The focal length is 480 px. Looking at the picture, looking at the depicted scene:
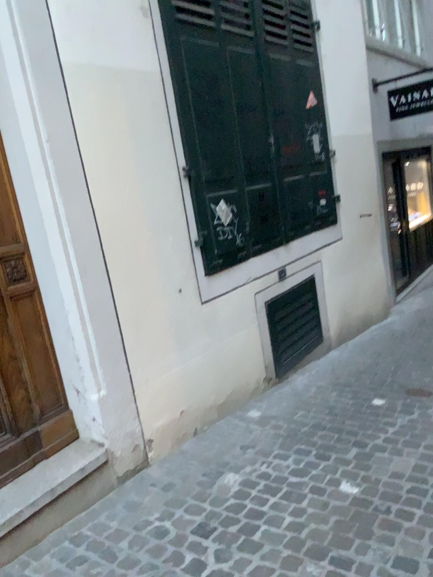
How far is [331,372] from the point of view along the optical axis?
398 centimetres

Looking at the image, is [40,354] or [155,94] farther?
[155,94]

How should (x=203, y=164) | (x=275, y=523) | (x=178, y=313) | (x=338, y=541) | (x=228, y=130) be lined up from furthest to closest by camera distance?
(x=228, y=130) → (x=203, y=164) → (x=178, y=313) → (x=275, y=523) → (x=338, y=541)

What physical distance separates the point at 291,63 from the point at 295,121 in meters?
0.49

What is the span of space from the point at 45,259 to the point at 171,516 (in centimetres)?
135

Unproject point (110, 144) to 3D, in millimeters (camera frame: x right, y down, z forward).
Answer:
(-545, -717, 2477)

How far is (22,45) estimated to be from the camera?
6.97ft

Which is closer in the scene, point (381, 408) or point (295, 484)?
point (295, 484)

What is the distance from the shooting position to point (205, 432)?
3.01 metres

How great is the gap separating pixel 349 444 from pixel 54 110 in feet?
7.68

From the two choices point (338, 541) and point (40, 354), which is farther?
point (40, 354)

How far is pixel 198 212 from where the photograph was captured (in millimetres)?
3031

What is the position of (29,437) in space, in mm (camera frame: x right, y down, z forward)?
(-896, 747, 2295)

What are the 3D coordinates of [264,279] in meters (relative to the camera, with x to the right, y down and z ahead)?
(0.37, -0.02, 3.64)

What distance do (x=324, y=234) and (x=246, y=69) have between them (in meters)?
1.72

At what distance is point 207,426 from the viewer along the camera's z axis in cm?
308

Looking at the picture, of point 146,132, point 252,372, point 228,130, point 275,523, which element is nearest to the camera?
point 275,523

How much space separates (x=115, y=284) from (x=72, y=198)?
48cm

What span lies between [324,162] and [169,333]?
2.65 metres

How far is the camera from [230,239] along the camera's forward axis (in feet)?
10.8

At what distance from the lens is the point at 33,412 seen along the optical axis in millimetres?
2352

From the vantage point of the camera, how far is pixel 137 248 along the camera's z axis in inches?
102

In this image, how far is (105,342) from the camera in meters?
2.44
